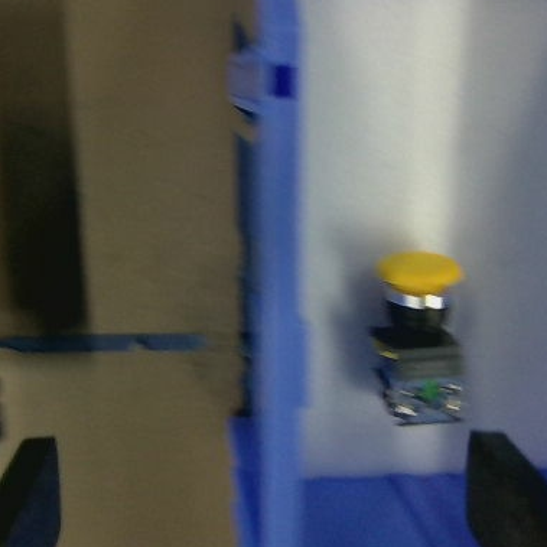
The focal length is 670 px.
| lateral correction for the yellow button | Right. |
